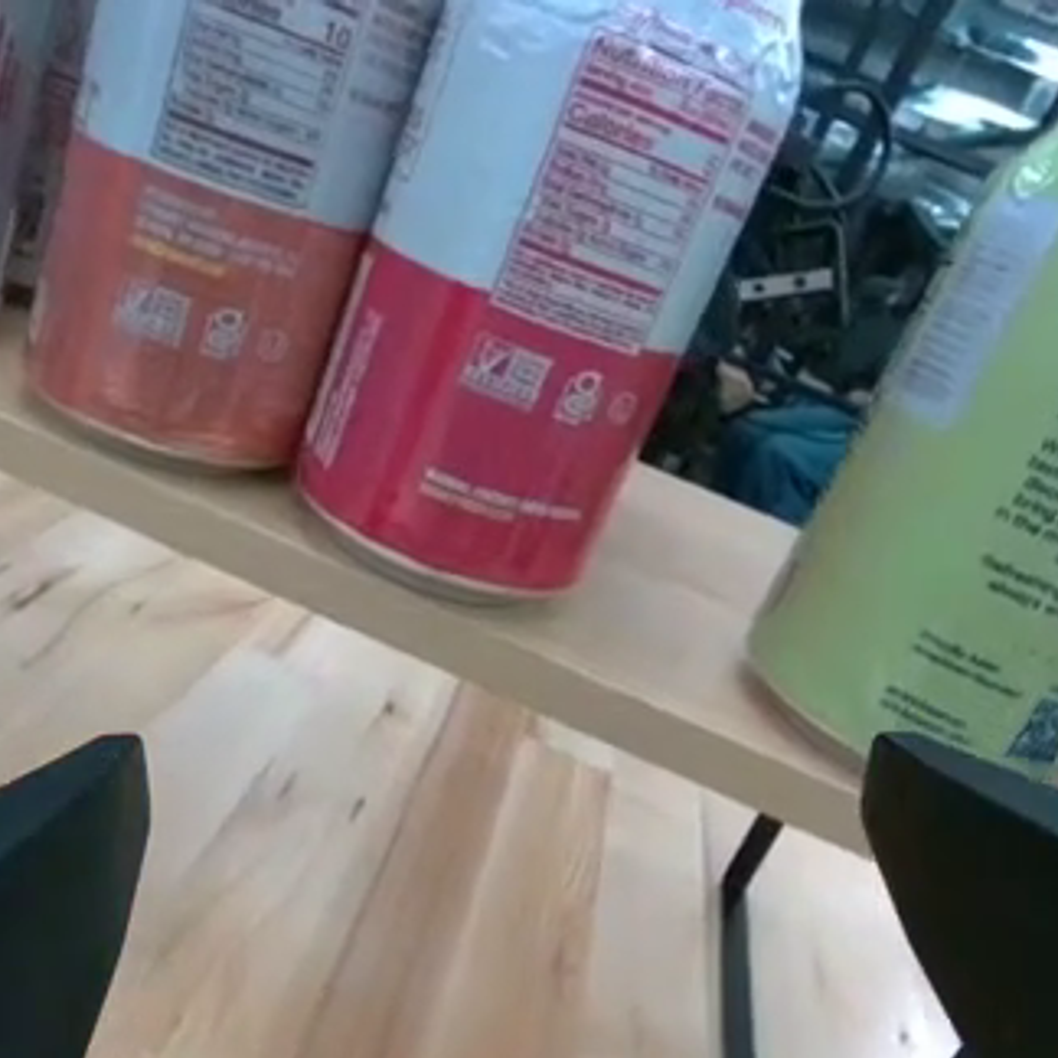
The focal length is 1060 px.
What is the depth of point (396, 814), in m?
0.407
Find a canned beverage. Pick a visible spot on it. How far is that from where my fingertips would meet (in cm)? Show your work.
Where the fingertips would meet: at (508, 785), depth ≈ 11.0 cm
Canned beverage: at (246, 96), depth ≈ 19.1 cm
Ahead = object depth − fingertip depth = 19.1 − 11.0 = 8.1 cm
Right of the fingertips ≈ -4.0 cm
Down from the fingertips ≈ -11.0 cm
Straight-line distance = √(ahead² + right² + down²) = √(8.1² + (-4.0)² + (-11.0)²) = 14.2 cm
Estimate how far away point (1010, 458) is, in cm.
18.4
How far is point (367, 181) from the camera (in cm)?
20.9
